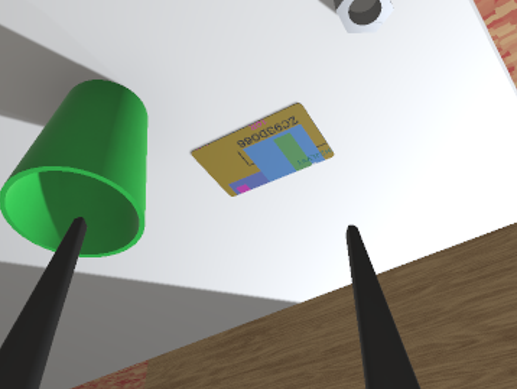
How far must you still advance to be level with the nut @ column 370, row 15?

Roughly 6.3 in.

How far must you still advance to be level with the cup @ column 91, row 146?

Roughly 3.7 in.

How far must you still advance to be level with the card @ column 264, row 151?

Roughly 6.3 in.

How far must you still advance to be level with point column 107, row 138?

Roughly 4.2 in.

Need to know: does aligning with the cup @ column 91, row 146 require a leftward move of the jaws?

Yes

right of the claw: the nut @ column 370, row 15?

Yes

